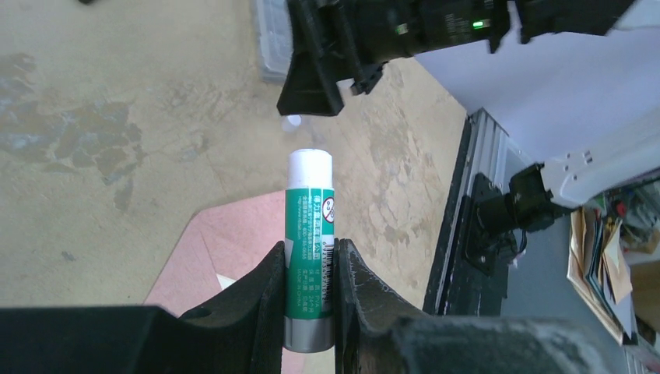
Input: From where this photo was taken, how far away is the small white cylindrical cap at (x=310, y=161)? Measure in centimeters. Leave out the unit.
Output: 12.5
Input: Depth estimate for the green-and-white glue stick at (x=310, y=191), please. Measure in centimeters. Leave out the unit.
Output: 12.2
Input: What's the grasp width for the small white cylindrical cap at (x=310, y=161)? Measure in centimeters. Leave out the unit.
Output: 1.6
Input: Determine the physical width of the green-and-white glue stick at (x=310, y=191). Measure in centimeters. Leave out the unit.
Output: 1.7
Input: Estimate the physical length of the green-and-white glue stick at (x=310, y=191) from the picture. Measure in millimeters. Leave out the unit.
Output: 72
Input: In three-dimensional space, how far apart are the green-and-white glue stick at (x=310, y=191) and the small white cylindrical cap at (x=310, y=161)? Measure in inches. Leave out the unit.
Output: 0.4
